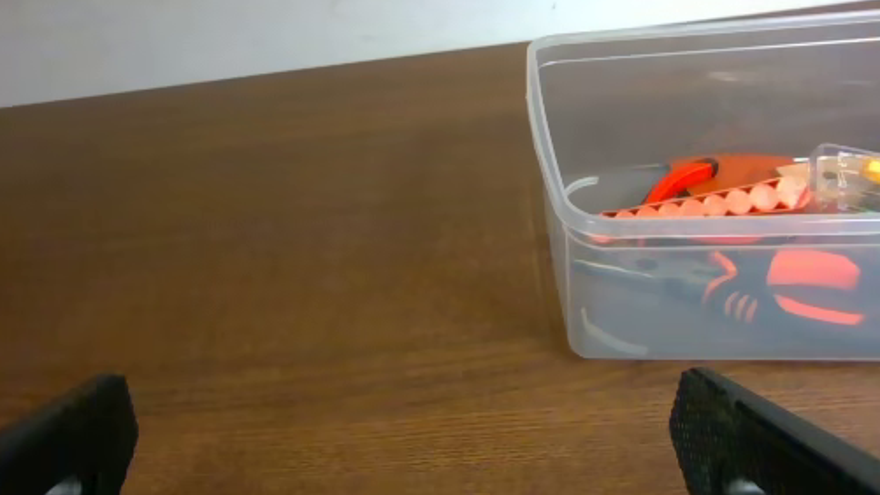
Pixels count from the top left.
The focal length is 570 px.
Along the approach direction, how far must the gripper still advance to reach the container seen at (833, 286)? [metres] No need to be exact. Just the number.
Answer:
0.12
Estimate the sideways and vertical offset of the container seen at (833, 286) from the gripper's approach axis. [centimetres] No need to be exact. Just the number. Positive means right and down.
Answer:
17, 6
